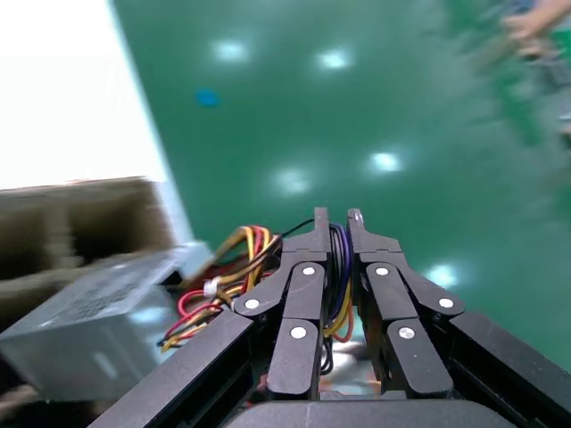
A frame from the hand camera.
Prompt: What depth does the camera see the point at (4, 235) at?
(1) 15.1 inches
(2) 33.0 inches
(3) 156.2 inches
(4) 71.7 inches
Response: 1

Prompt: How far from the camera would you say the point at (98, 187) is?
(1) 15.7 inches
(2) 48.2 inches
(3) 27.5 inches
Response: 1

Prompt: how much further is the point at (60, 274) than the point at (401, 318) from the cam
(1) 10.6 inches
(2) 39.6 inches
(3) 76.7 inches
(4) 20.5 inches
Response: 1

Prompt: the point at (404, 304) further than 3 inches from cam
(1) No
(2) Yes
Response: 2

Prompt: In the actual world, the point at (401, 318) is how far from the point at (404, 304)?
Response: 0.2 inches

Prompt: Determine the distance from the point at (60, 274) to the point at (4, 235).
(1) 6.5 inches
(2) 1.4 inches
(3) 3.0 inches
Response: 3

